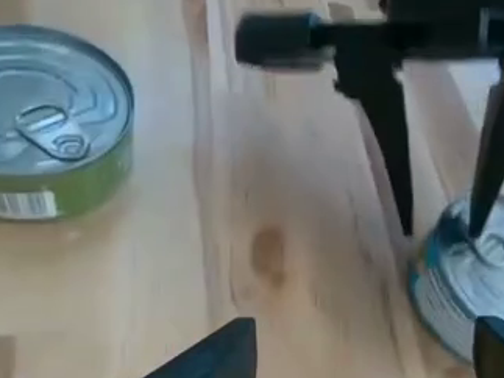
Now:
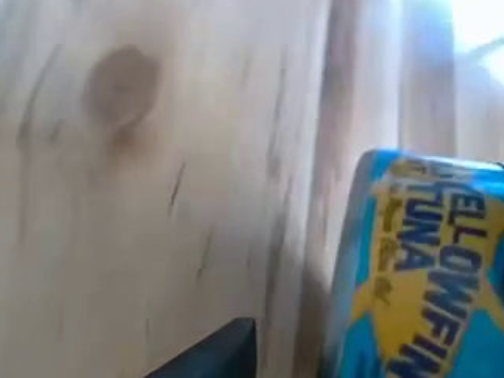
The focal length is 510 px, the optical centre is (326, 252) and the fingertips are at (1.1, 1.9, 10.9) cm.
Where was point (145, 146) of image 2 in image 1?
[290, 275]
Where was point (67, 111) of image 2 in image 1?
[247, 278]
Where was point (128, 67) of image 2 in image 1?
[266, 239]
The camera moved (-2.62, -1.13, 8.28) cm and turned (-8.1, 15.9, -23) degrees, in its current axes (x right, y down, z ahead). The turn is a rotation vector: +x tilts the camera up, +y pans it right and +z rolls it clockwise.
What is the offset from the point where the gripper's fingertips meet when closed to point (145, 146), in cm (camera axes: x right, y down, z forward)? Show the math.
Match in image 1: (290, 275)
Lens distortion: small, but the shift is too small to rely on once the turn is undone
Estimated depth ≈ 13.6 cm
Right of the camera = (x − centre x) × depth / focal length = (145 − 326) × 13.6 / 510 = -4.8 cm
Down from the camera = (y − centre y) × depth / focal length = (146 − 252) × 13.6 / 510 = -2.8 cm
From the fingertips = (right, down, depth) − fingertips = (-4.8, -2.8, 13.6) − (1.1, 1.9, 10.9) = (-5.9, -4.7, 2.7) cm
Is that point where the fingertips would close? no
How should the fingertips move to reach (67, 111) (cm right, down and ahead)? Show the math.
Match in image 1: (247, 278)
Lens distortion: small
Without the rotation = (247, 278) rotated by (8.1, -15.9, 23) degrees = (105, 140)
Shift in x = 105 − 67 = 38 px
Pixels from centre = 105 − 326 = -221 px
Depth = (focal length × move right − pixels from centre × move ahead) / shift = (510 × (-2.62) − (-221) × 8.28) / 38 = (-1336.2 − (-1829.88)) / 38 = 493.68 / 38 = 13.0 cm
Right of the camera = (x − centre x) × depth / focal length = (67 − 326) × 13.0 / 510 = -6.6 cm
Down from the camera = (y − centre y) × depth / focal length = (111 − 252) × 13.0 / 510 = -3.6 cm
From the fingertips = (right, down, depth) − fingertips = (-6.6, -3.6, 13.0) − (1.1, 1.9, 10.9) = (-7.7, -5.5, 2.1) cm
Is that point where the fingertips would close? no
